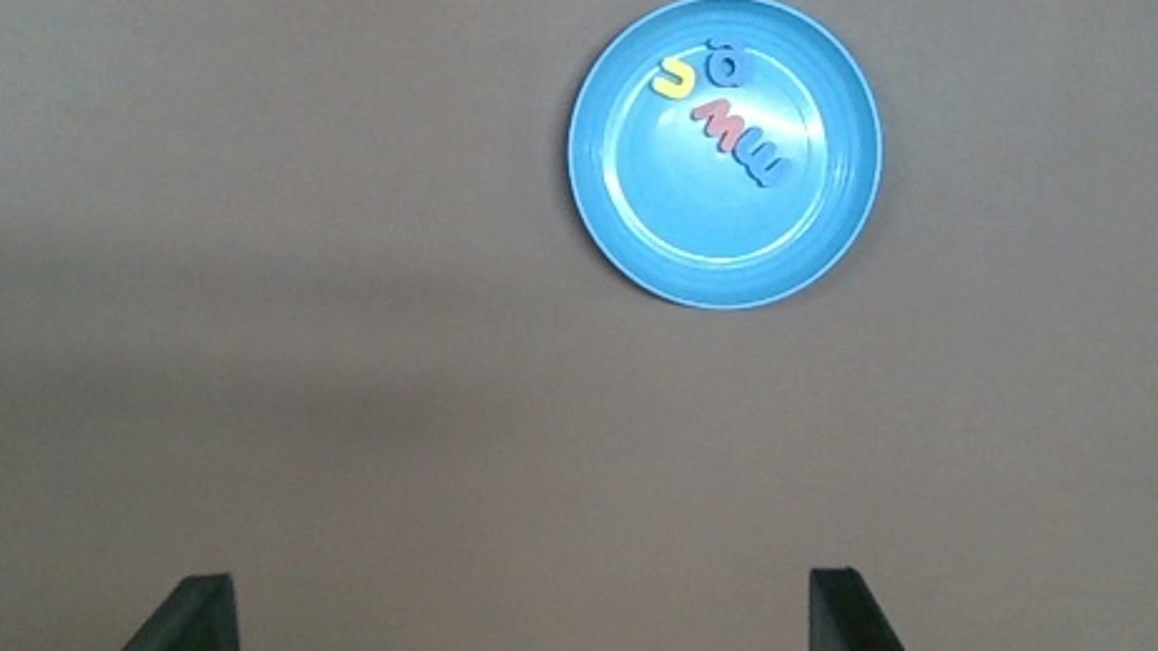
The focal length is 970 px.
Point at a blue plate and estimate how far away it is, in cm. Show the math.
Position in the image: (725, 146)
Edge pixels: (570, 151), (881, 151)
Size in pixels = 881 - 570 = 311 px
Actual size ~ 19.7 cm
Depth = focal length * actual size / size in pixels = 970 * 19.7 / 311 = 61.4 cm
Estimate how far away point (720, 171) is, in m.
0.629
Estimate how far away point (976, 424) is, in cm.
64.7
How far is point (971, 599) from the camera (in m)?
0.655
